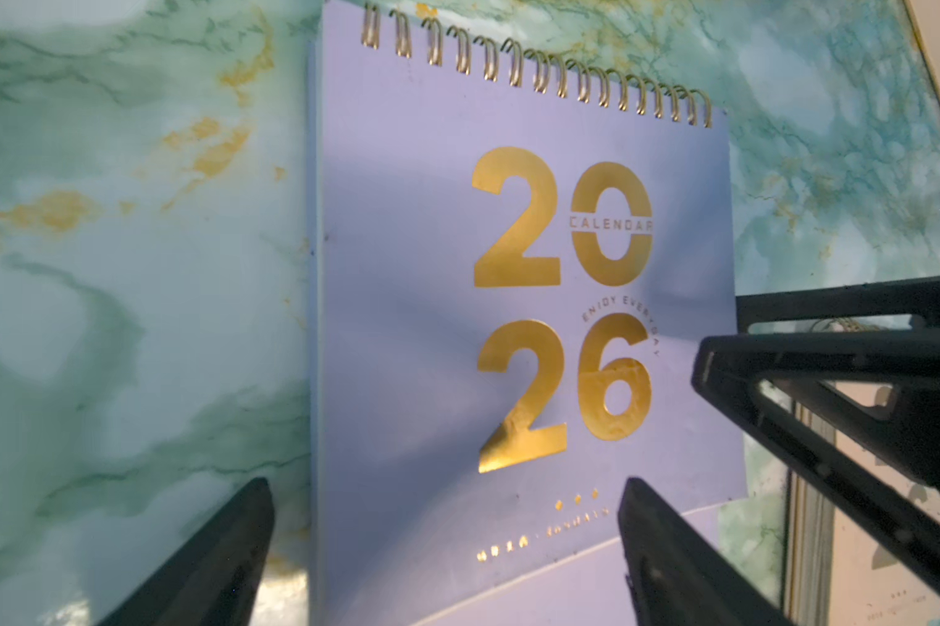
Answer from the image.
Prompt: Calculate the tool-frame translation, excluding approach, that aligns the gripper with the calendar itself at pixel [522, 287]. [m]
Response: Go 0.025 meters to the right and 0.029 meters up.

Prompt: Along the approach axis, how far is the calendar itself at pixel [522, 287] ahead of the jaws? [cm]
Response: Still 4.2 centimeters.

